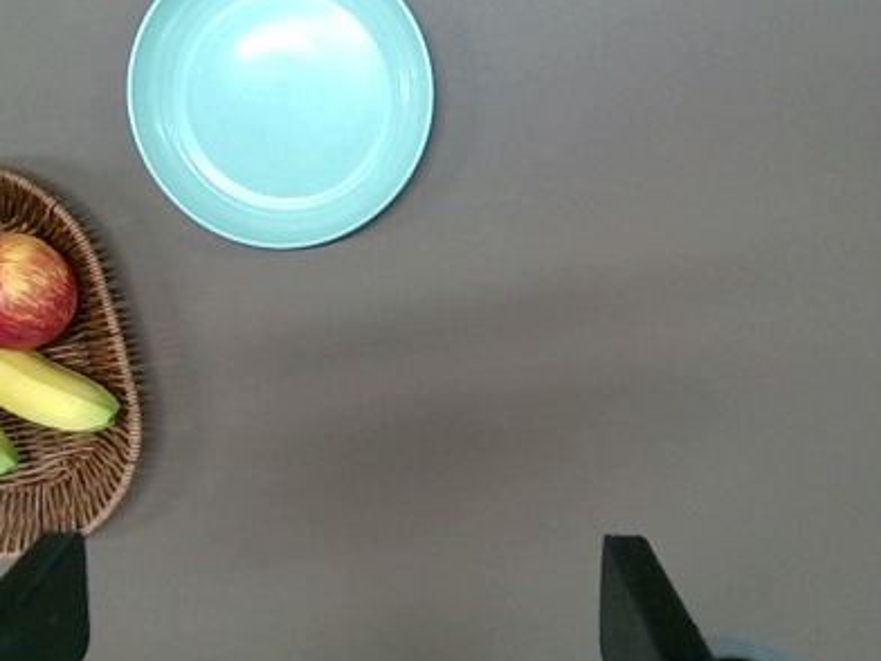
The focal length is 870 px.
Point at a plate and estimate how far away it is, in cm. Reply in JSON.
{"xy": [277, 79], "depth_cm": 57.6}
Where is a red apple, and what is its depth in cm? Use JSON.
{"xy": [14, 291], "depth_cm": 53.5}
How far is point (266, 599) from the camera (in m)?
0.632
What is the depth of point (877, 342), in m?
0.586
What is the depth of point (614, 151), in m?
0.577
